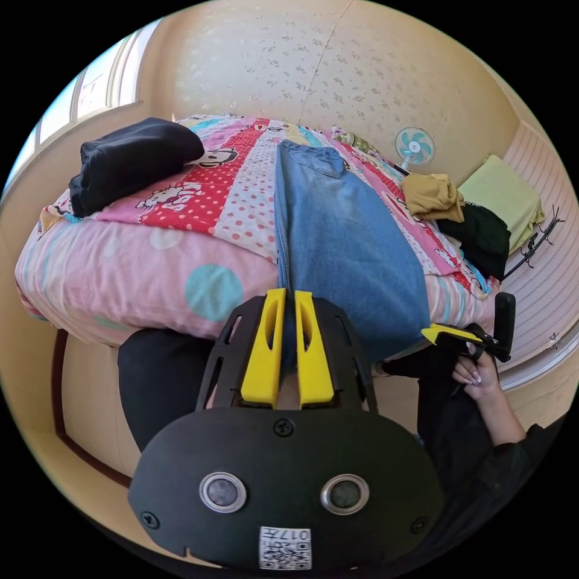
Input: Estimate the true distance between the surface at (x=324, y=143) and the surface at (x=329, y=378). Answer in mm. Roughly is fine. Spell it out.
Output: One thousand three hundred forty-three millimetres.
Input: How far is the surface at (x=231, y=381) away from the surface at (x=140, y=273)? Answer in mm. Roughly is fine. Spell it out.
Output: Two hundred twenty-seven millimetres.
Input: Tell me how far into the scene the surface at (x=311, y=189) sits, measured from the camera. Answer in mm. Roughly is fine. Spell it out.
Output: Three hundred twenty-two millimetres.
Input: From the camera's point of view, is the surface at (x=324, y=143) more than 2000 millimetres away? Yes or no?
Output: No.
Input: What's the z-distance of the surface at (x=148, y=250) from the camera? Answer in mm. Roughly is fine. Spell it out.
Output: One hundred eighty-eight millimetres.
